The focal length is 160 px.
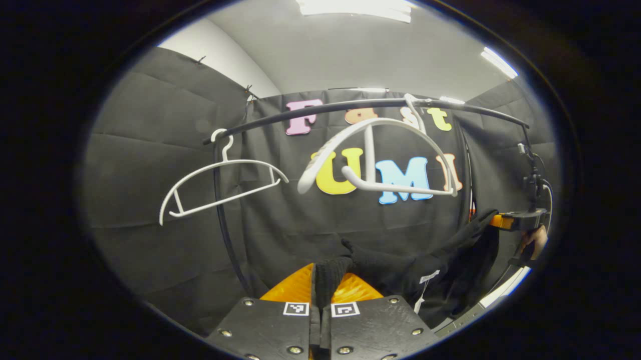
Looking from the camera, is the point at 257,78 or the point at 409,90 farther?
the point at 409,90

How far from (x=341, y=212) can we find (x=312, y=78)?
256.0 centimetres

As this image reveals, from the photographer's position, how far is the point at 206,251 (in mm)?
666

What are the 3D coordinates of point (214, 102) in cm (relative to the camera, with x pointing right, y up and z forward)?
(-75.2, 63.9, 82.1)

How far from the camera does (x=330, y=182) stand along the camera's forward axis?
99.5 centimetres

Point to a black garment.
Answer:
[400, 272]

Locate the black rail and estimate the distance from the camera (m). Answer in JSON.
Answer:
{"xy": [350, 106], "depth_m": 0.272}

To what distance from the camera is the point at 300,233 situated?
0.958 metres

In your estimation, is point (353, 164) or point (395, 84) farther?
point (395, 84)

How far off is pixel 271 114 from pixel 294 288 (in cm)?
133.4

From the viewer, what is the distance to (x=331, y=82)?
2303mm

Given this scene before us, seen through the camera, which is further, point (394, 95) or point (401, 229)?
point (394, 95)

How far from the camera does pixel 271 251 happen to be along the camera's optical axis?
0.942 metres

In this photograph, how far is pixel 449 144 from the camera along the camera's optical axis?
36.65 inches

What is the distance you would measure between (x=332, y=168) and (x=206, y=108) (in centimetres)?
98.2

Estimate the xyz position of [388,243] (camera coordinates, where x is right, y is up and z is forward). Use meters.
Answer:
(0.439, -0.448, 0.891)

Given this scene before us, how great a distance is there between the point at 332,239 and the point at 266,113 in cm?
118.8

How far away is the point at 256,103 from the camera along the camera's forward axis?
119.3 cm

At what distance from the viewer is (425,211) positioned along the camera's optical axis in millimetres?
891
